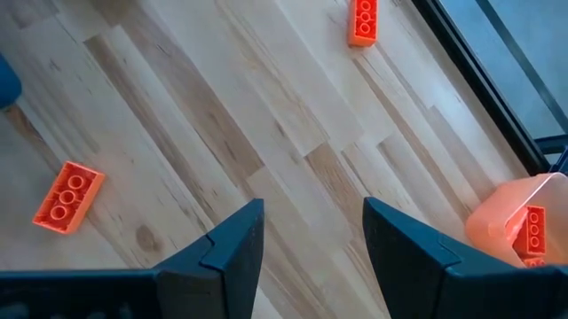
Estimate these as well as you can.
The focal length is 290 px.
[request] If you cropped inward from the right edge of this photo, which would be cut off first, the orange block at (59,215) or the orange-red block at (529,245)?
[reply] the orange-red block
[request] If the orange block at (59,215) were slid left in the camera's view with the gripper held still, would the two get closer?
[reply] no
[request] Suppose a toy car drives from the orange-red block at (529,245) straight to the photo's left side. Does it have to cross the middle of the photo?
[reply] yes
